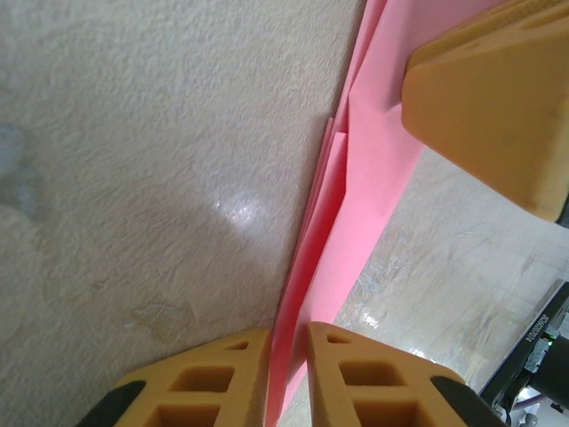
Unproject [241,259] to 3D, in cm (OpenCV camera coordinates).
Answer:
(-0.9, 1.1, 7.8)

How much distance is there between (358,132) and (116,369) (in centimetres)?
7.4

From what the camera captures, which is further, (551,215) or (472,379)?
(472,379)

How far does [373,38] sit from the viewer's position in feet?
0.255

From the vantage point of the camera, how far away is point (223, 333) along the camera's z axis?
8.3 cm

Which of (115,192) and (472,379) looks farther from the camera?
(472,379)

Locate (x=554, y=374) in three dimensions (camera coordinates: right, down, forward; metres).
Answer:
(0.266, 0.158, 0.334)

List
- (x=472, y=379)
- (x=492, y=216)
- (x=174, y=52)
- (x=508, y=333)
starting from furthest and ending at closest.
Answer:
1. (x=508, y=333)
2. (x=472, y=379)
3. (x=492, y=216)
4. (x=174, y=52)

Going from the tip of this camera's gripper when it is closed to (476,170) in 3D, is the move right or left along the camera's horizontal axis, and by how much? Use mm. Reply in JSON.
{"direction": "right", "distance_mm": 41}

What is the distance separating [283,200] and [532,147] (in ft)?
0.163

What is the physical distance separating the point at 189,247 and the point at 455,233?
124 mm

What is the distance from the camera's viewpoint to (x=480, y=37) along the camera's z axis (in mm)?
74

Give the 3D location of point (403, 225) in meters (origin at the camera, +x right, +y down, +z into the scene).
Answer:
(0.042, 0.005, 0.118)

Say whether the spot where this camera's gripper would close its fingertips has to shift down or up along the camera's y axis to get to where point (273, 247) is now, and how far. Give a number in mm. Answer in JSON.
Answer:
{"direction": "up", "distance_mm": 26}

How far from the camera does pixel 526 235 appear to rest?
22.4 cm

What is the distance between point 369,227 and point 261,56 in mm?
58

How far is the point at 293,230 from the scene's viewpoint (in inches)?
3.37

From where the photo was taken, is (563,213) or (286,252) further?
(286,252)

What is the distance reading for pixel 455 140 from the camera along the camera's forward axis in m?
0.077

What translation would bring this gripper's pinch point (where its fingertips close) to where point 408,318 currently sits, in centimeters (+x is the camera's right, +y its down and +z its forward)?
(5.4, 1.2, 5.5)

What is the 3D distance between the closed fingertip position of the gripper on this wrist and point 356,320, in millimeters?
38

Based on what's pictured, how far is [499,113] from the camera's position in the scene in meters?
0.066

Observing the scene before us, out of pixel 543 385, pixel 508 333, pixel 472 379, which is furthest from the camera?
pixel 543 385

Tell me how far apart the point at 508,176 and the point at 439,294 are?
108 millimetres

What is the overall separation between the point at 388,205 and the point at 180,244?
6.4 centimetres

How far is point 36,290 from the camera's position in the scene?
5.4 cm

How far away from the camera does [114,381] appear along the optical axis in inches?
2.68
